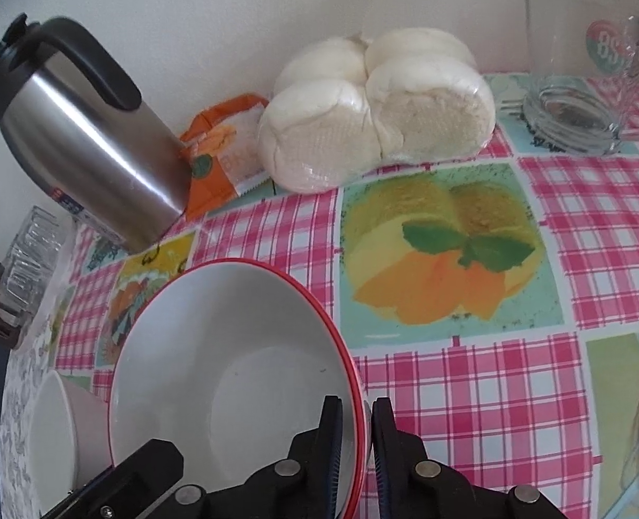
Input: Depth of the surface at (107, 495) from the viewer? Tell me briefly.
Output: The scene depth at the surface at (107, 495) is 6.8 centimeters.
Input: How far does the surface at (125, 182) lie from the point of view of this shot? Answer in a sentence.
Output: The surface at (125, 182) lies at roughly 24.8 centimeters from the camera.
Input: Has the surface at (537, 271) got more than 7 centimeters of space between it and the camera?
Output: Yep.
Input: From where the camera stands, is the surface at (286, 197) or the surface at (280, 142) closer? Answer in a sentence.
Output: In the depth comparison of the surface at (286, 197) and the surface at (280, 142), the closer one is the surface at (280, 142).
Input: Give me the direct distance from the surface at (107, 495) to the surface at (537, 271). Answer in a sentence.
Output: The distance separating the surface at (107, 495) and the surface at (537, 271) is roughly 20.8 centimeters.
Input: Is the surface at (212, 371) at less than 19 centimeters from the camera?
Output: Yep.
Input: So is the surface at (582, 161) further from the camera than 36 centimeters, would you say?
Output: Nope.
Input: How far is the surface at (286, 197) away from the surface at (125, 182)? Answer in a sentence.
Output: The direct distance between the surface at (286, 197) and the surface at (125, 182) works out to 15.2 centimeters.
